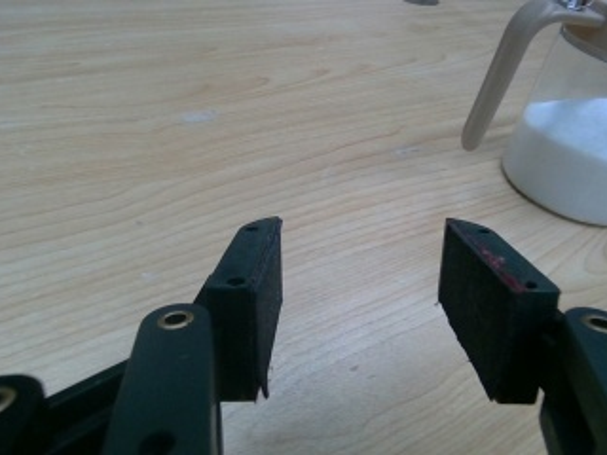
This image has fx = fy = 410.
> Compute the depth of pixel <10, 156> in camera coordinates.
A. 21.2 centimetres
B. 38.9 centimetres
A. 21.2 centimetres
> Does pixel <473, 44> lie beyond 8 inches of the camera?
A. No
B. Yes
B. Yes
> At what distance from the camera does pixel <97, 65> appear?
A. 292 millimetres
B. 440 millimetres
A. 292 millimetres
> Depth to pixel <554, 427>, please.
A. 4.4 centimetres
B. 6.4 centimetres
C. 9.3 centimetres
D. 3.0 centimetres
B. 6.4 centimetres
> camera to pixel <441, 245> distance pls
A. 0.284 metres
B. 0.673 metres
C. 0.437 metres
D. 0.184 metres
D. 0.184 metres
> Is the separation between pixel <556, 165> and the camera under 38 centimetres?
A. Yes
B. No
A. Yes
